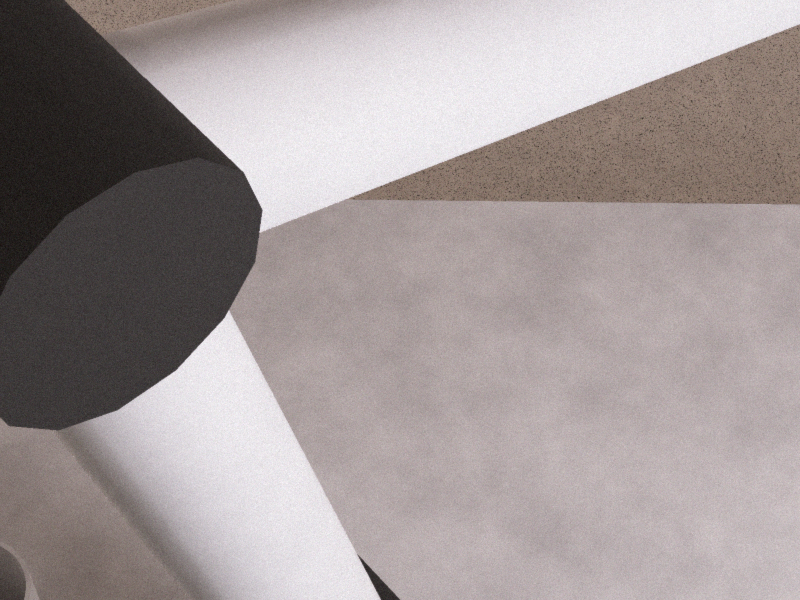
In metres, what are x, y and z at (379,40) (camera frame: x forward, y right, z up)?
(0.629, -0.007, 0.091)

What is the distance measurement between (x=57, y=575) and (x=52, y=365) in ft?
2.300

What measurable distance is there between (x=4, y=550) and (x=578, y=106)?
55.2 centimetres

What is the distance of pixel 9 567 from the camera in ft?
3.740

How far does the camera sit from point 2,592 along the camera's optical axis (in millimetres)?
1177

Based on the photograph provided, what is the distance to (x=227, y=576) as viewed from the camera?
0.771 metres

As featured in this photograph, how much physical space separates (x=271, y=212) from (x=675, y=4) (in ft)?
0.759

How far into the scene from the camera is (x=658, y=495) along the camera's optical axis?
4.073 feet

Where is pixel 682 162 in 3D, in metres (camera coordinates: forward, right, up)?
(2.200, 0.345, 0.168)

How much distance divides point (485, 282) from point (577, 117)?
934 mm

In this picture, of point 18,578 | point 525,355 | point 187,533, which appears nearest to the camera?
point 187,533

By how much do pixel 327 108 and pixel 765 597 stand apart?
2.289 ft

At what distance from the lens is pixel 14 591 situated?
1171 millimetres

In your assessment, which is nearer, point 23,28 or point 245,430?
point 23,28

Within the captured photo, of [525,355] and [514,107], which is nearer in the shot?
[514,107]

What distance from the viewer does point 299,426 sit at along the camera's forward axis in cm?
127.5

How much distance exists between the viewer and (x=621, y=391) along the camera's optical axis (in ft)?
4.236

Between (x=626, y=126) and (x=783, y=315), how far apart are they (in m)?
0.933

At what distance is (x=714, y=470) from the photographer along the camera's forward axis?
4.110ft

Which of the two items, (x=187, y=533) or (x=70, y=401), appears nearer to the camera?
(x=70, y=401)

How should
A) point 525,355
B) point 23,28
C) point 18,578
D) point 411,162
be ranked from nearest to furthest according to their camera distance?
point 23,28 < point 411,162 < point 18,578 < point 525,355

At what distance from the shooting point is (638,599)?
3.922 feet

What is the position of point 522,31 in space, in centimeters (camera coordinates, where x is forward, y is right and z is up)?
(68.0, 4.6, 10.1)
